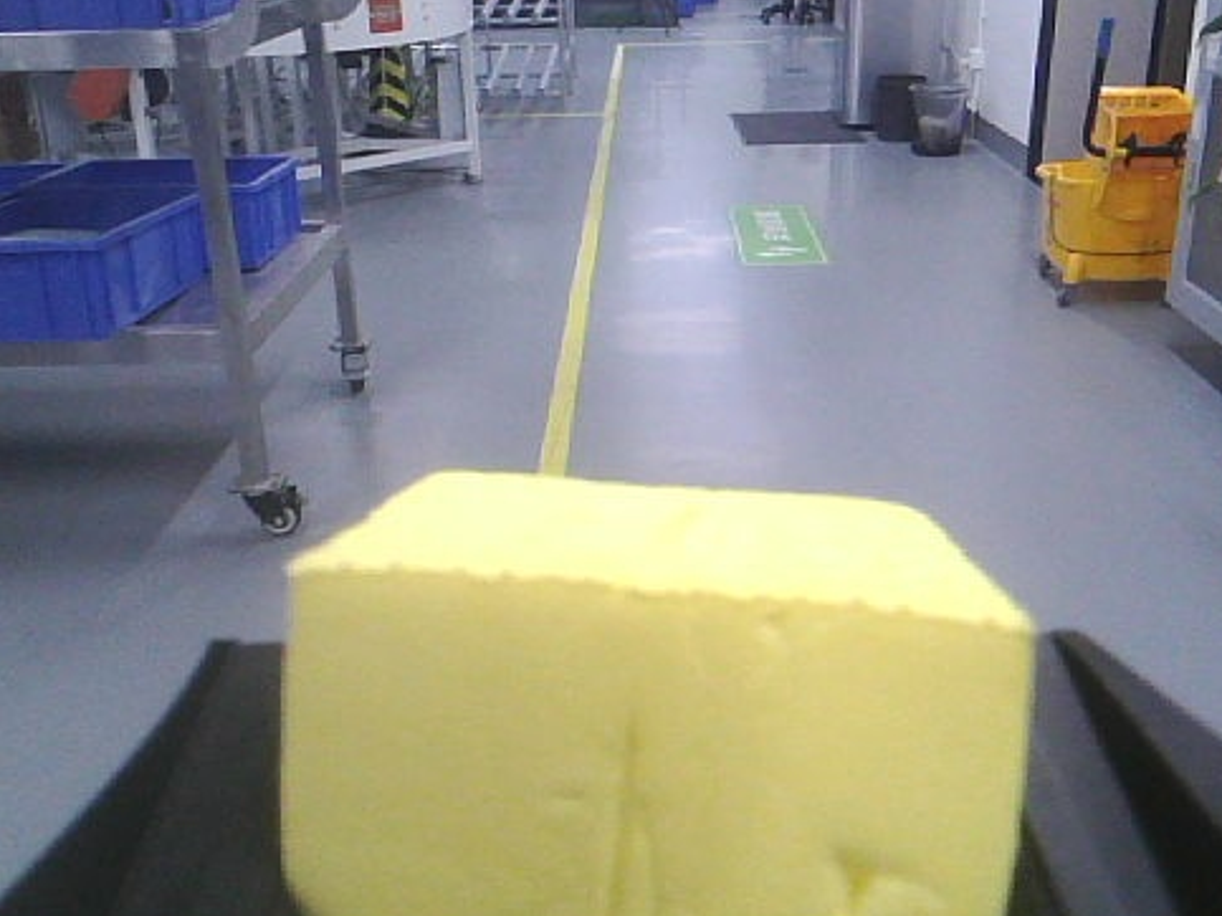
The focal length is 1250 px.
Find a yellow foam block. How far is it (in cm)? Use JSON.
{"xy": [661, 765], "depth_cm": 8.6}
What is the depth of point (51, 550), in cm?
217.5
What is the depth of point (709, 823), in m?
0.09
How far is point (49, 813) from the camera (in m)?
1.56
